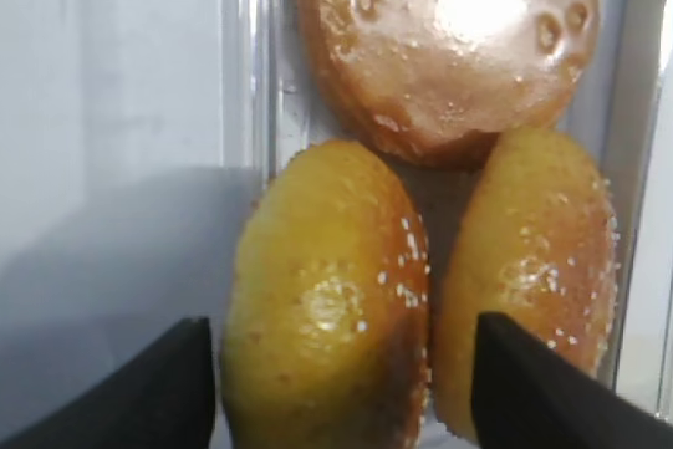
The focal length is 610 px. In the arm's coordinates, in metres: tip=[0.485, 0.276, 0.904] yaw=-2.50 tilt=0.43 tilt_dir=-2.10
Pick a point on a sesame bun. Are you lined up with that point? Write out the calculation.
Sesame bun: at (324, 343)
Spot straight below the gripper: (344, 382)
Offset right in the image ≈ -0.008 m
Offset up in the image ≈ 0.014 m
Image right, in the arm's axes = (cos(yaw), sin(yaw)) = (cos(-2.50), sin(-2.50)) = (-0.801, -0.598)
Image up, in the arm's axes = (-sin(yaw), cos(yaw)) = (0.598, -0.801)
Move = offset right * image right + offset up * image up = -0.008 * (-0.801, -0.598) + 0.014 * (0.598, -0.801) = (0.015, -0.006) m
Goal = tip + move = (0.485, 0.276) + (0.015, -0.006) = (0.500, 0.270) m
Distance to move = sqrt(0.015^2 + (-0.006)^2) = 0.016 m
Lined up (within 0.02 m)? 0.016 < 0.02, so yes
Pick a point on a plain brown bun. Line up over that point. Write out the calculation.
Plain brown bun: at (449, 45)
Spot straight below the gripper: (344, 382)
Offset right in the image ≈ 0.055 m
Offset up in the image ≈ 0.071 m
Image right, in the arm's axes = (cos(yaw), sin(yaw)) = (cos(-2.50), sin(-2.50)) = (-0.801, -0.598)
Image up, in the arm's axes = (-sin(yaw), cos(yaw)) = (0.598, -0.801)
Move = offset right * image right + offset up * image up = 0.055 * (-0.801, -0.598) + 0.071 * (0.598, -0.801) = (-0.002, -0.090) m
Goal = tip + move = (0.485, 0.276) + (-0.002, -0.090) = (0.483, 0.186) m
Distance to move = sqrt((-0.002)^2 + (-0.090)^2) = 0.090 m
Lined up already (within 0.02 m)? 0.090 >= 0.02, so no
